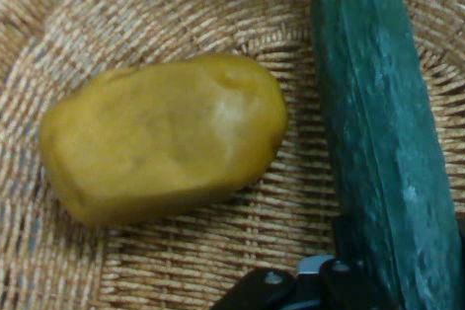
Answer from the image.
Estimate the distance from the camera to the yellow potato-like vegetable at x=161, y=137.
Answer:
20.7 centimetres, roughly.
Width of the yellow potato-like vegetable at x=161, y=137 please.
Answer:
Around 5.5 centimetres across.
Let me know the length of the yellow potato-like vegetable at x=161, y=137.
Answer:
Looks like 8.9 centimetres.
